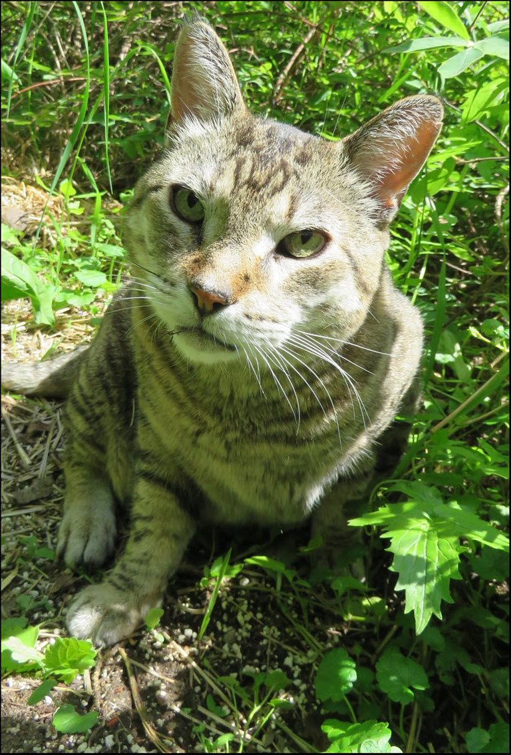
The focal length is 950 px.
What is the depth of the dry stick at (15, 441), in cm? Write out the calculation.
Endpoints: (1, 408), (29, 467)
Actual span ≈ 3.5 cm
Span in pixels = √((29 - 1)² + (467 - 408)²) = 65 px
Depth = focal length · actual span / span in pixels = 950 · 3.5 / 65 = 51.2 cm
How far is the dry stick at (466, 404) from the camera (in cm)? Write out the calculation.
Endpoints: (432, 433), (508, 365)
Actual span ≈ 5.0 cm
Span in pixels = √((508 - 432)² + (433 - 365)²) = 102 px
Depth = focal length · actual span / span in pixels = 950 · 5.0 / 102 = 46.6 cm
